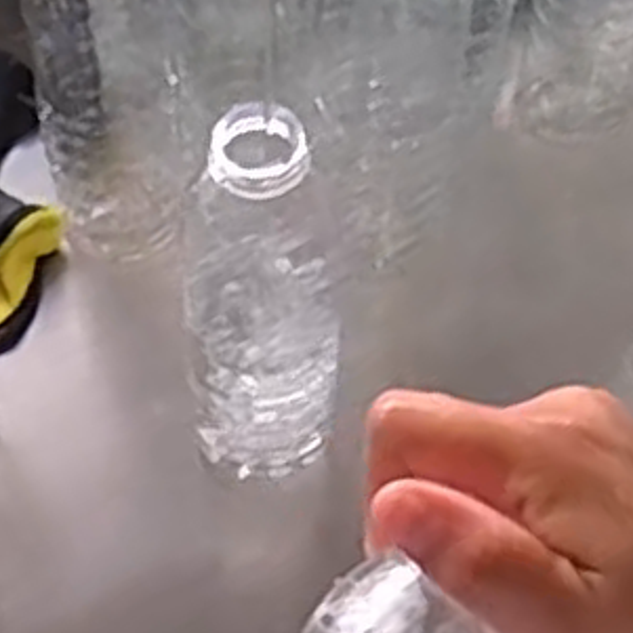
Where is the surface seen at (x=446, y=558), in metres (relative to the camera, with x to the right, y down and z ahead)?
(0.030, 0.055, 0.306)

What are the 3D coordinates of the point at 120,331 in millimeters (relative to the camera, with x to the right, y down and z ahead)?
(-102, 8, 698)

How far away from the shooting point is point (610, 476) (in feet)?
1.042

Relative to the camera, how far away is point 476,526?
30.6 centimetres

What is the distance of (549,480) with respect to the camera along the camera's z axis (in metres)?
0.316

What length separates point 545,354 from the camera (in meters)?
0.799

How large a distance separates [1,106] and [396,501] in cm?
42.6

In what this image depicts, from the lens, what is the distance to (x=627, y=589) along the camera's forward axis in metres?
0.309

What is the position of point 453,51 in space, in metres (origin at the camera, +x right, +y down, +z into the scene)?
(0.068, -0.131, 0.677)

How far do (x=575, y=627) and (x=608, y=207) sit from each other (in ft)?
1.602

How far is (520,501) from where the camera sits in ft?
1.043

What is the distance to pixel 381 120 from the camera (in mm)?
632

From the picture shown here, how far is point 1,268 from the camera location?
0.648m

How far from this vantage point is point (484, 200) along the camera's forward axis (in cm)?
72.8
